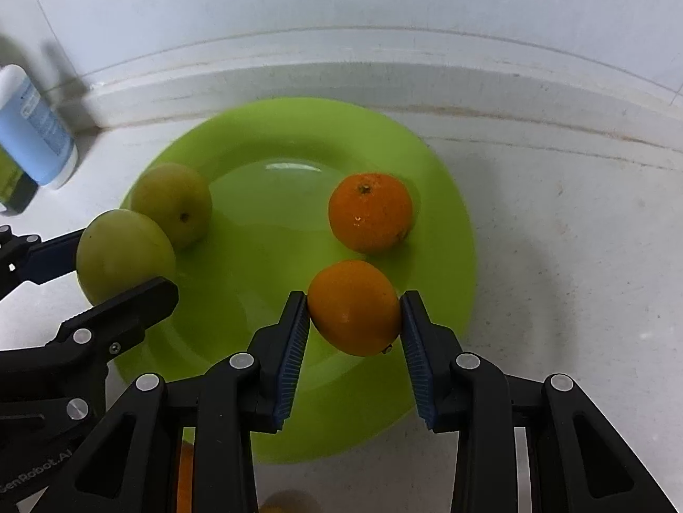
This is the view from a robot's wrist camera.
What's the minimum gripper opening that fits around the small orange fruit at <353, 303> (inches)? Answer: 1.2in
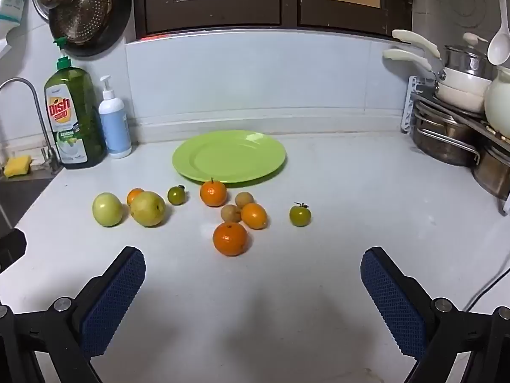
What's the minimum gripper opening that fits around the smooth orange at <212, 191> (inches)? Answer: 1.6in
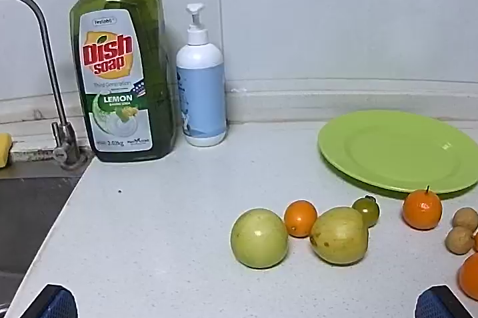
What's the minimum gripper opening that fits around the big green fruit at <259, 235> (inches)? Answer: 1.9in
